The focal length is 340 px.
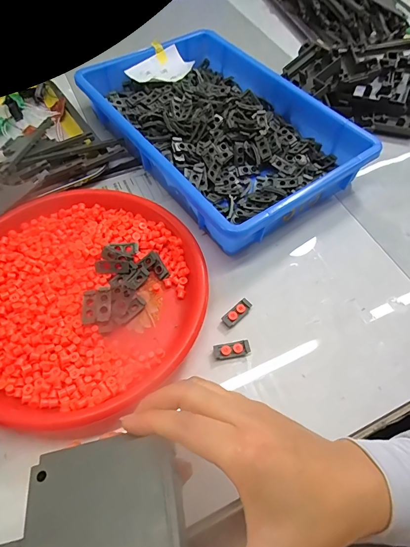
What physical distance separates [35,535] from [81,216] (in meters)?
0.31

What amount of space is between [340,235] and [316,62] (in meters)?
0.29

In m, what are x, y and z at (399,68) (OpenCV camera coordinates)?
(0.314, -0.329, 0.544)

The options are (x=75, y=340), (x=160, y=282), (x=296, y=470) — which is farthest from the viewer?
(x=160, y=282)

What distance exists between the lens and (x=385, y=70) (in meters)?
0.54

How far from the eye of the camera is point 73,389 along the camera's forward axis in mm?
305

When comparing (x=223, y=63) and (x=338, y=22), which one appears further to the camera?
(x=338, y=22)

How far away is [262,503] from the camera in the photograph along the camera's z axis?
16.2cm

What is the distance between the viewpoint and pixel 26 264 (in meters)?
0.36

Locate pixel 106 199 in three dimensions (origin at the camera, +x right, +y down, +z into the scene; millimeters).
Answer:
(-120, -90, 409)

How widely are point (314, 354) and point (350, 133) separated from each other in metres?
0.29

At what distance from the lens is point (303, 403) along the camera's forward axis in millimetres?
312

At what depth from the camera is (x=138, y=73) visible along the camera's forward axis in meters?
0.53

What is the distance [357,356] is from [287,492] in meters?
0.21

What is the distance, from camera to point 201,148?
1.499ft

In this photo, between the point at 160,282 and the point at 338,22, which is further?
the point at 338,22

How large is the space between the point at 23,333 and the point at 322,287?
0.31m

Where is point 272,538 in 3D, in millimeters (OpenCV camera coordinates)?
(32, 125, 159)

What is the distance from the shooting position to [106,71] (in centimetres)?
50.8

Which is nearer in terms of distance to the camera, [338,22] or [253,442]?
[253,442]

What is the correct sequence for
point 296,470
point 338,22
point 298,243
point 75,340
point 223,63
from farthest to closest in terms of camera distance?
point 338,22 > point 223,63 > point 298,243 > point 75,340 > point 296,470

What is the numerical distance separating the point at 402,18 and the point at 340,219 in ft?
1.75

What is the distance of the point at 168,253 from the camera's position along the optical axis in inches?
15.17
